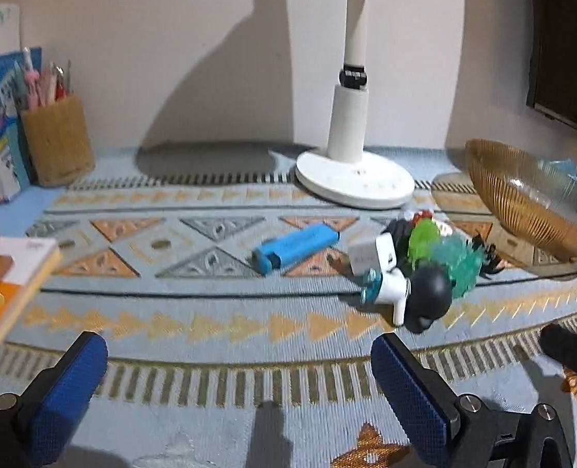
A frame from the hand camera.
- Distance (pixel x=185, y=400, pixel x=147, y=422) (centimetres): 2.5
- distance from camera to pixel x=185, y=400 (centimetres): 15.2
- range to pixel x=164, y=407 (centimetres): 14.5
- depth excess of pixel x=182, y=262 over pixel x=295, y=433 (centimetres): 10.5
